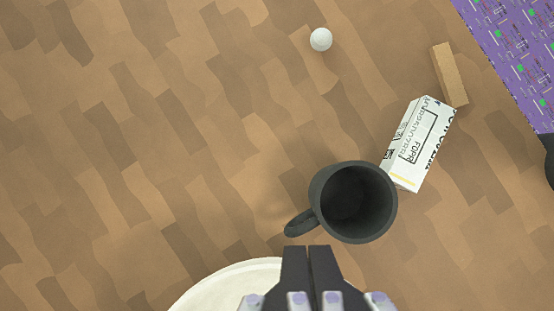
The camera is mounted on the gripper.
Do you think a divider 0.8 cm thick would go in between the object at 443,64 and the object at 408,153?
yes
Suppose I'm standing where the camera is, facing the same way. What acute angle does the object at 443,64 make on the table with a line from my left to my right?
about 72°
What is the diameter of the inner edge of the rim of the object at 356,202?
about 6.8 cm
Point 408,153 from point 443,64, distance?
about 12.2 cm
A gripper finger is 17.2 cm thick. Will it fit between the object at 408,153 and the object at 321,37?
no
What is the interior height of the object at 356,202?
about 7.4 cm
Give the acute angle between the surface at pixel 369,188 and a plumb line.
about 4°
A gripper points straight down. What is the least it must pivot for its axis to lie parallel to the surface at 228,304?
about 44°
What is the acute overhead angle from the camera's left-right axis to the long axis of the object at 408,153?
about 63°
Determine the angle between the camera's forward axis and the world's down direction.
about 2°
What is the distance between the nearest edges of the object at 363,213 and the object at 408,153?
about 1.1 cm
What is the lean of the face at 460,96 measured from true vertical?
about 90°
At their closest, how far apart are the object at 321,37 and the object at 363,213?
about 13.0 cm
